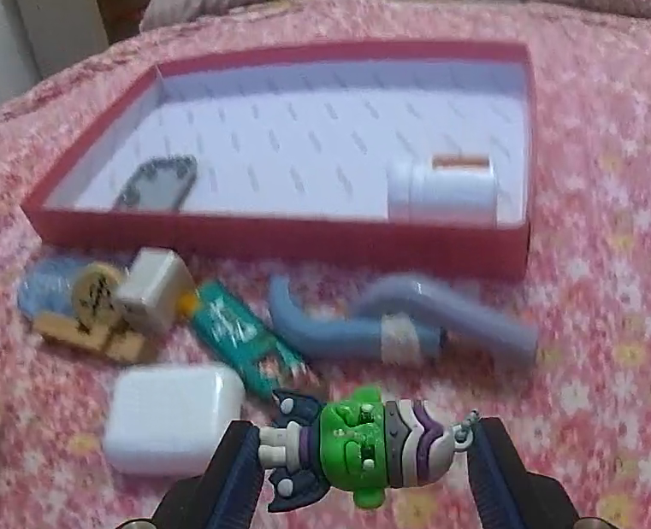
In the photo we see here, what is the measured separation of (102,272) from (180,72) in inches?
8.63

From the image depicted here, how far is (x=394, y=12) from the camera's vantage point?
546mm

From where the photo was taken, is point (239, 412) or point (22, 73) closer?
point (239, 412)

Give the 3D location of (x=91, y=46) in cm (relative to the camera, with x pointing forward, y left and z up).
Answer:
(141.7, 72.9, 67.7)

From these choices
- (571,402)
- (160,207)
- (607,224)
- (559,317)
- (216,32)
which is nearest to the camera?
(571,402)

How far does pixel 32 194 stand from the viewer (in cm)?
28.8

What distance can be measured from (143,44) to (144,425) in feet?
1.916

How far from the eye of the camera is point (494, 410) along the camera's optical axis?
174 mm

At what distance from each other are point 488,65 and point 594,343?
20.5 cm

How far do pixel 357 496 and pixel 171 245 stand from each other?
18.6cm

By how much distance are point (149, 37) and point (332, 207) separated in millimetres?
534

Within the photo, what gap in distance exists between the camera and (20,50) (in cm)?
145.7

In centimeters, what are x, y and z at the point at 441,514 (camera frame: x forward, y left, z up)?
(15.4, -3.7, -8.1)

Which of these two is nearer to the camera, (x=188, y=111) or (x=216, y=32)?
(x=188, y=111)

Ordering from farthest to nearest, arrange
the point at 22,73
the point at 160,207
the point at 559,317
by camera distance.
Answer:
the point at 22,73
the point at 160,207
the point at 559,317

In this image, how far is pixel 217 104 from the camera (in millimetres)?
367

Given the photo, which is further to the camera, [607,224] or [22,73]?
[22,73]

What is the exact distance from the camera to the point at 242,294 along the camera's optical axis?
9.33 inches

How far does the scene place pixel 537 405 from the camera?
0.561 ft

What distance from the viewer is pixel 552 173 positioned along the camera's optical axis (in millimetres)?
252

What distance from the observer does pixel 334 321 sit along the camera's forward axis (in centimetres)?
19.5

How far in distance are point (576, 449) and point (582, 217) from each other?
0.116 metres

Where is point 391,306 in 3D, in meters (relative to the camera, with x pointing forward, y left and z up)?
(0.189, -0.024, -0.015)
